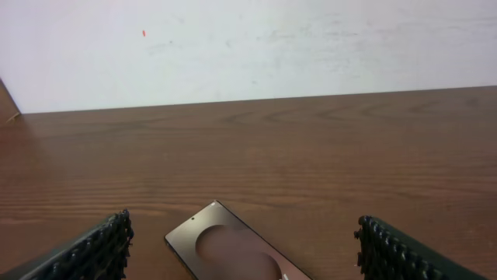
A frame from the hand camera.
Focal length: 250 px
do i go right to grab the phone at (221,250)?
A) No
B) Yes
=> A
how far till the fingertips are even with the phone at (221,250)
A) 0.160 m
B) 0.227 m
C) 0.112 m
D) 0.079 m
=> C
